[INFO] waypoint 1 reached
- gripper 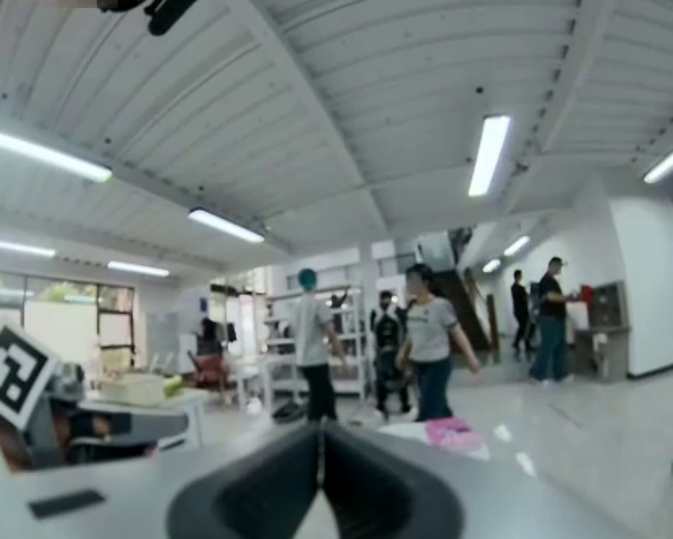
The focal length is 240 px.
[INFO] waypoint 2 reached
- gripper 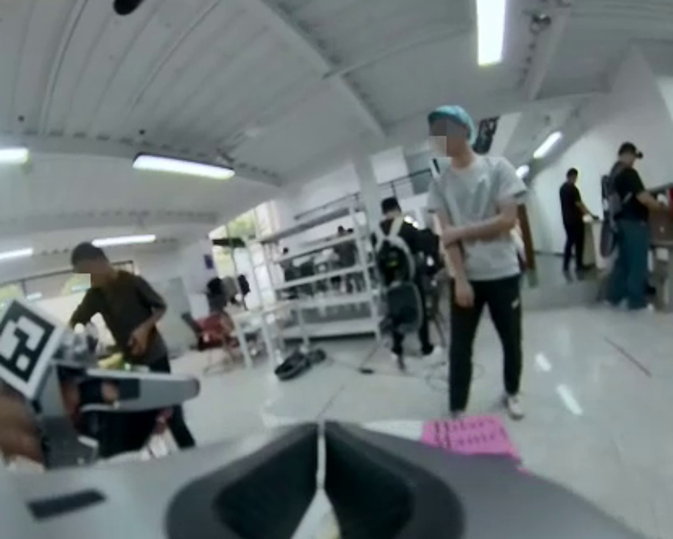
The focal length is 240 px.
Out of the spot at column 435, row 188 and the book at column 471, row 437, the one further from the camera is the spot at column 435, row 188.
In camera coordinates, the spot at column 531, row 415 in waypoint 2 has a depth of 3.4 feet.
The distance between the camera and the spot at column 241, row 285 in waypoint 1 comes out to 17.7 feet.
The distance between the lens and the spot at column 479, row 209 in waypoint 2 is 3.5 feet.
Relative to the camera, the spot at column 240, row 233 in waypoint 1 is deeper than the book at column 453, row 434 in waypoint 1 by 8.0 feet.
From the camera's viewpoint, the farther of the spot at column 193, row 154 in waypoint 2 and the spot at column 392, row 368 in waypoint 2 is the spot at column 193, row 154 in waypoint 2.
